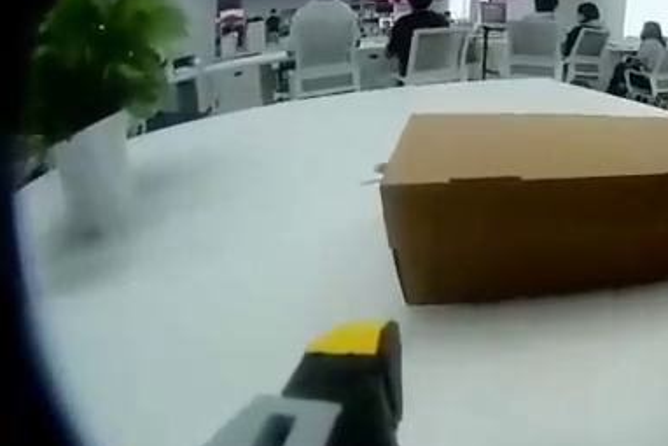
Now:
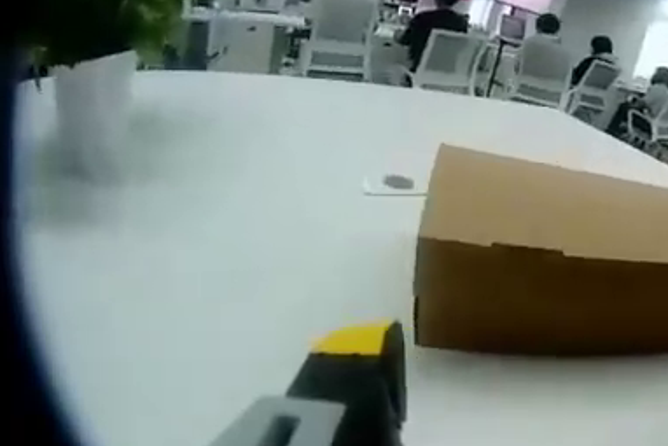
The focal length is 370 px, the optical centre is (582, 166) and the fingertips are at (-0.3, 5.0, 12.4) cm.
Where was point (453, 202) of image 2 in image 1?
[418, 155]
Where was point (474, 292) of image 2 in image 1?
[447, 234]
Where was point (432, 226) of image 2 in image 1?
[394, 176]
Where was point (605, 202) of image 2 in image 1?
[575, 133]
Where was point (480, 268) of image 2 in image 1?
[444, 207]
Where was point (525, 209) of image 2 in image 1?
[489, 149]
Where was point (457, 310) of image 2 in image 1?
[436, 257]
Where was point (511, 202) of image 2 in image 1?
[476, 145]
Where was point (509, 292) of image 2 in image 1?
[481, 230]
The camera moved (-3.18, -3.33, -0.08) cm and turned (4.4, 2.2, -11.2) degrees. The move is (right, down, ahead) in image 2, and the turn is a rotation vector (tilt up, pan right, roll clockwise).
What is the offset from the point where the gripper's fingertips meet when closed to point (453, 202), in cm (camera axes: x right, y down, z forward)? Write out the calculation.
Same point in image 1: (418, 155)
Lens distortion: too large to triangulate
Depth by eye ≈ 21.3 cm
Right of the camera ≈ -7.8 cm
Down from the camera ≈ 2.2 cm
From the fingertips = (right, down, depth) - fingertips = (-7.8, 2.2, 21.3) - (-0.3, 5.0, 12.4) = (-7.5, -2.8, 8.9) cm
Between the fingers? no
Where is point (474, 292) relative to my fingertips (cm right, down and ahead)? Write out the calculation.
Same point in image 1: (447, 234)
Lens distortion: small
Without the rotation = (447, 234) rotated by (-4.4, -2.2, 11.2) degrees = (415, 235)
Disparity in x = 415 - 474 = -59 px
Pixels from centre = 415 - 582 = -167 px
Depth = (focal length × move right - pixels from centre × move ahead) / disparity = (370 × (-3.18) - (-167) × (-0.08)) / (-59) = (-1176.6 - 13.36) / (-59) = -1189.96 / (-59) = 20.2 cm
Right of the camera ≈ -6.3 cm
Down from the camera ≈ 7.5 cm
From the fingertips = (right, down, depth) - fingertips = (-6.3, 7.5, 20.2) - (-0.3, 5.0, 12.4) = (-6.0, 2.5, 7.8) cm
Between the fingers? no
